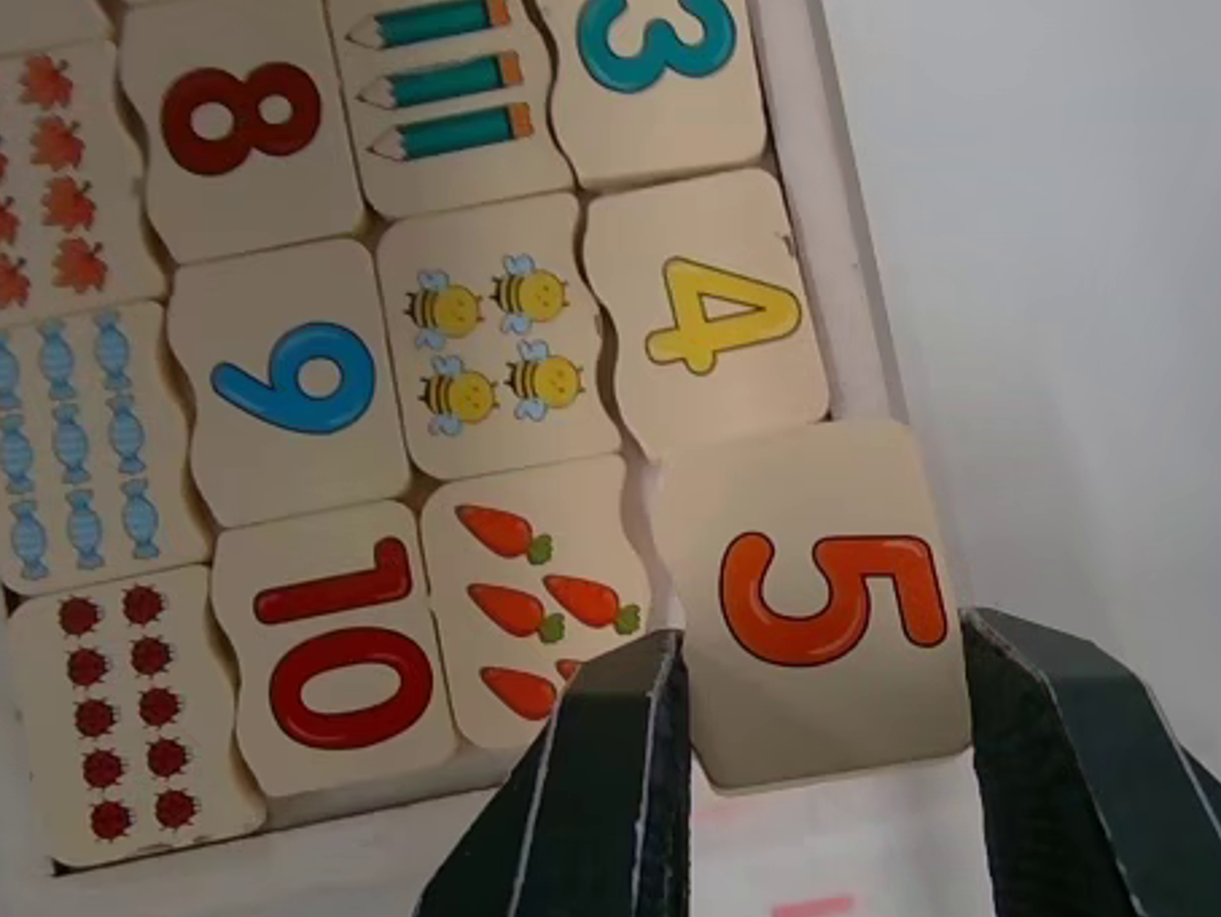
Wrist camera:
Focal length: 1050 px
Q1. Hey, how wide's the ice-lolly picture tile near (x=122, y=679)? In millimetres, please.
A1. 29 millimeters

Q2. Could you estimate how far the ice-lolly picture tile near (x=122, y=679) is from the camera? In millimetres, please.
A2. 138 millimeters

